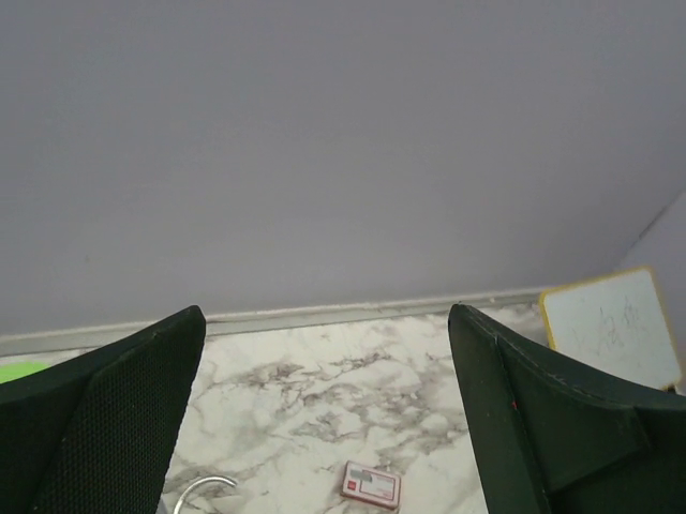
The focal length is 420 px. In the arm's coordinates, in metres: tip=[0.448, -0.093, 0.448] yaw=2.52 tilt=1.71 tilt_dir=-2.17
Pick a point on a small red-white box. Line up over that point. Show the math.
Small red-white box: pixel (372, 486)
Spot straight below the gripper: below the picture
Offset right in the picture ≈ 0.131 m
Offset up in the picture ≈ 0.096 m
Picture right, in the arm's axes = (cos(yaw), sin(yaw)) = (cos(2.52), sin(2.52)) = (-0.813, 0.582)
Picture up, in the arm's axes = (-sin(yaw), cos(yaw)) = (-0.582, -0.813)
Move = offset right * picture right + offset up * picture up = 0.131 * (-0.813, 0.582) + 0.096 * (-0.582, -0.813) = (-0.162, -0.002) m
Goal = tip + move = (0.448, -0.093) + (-0.162, -0.002) = (0.286, -0.095) m
Length of the move = sqrt((-0.162)^2 + (-0.002)^2) = 0.162 m
Lined up before the move (within 0.02 m)? 0.162 >= 0.02, so no
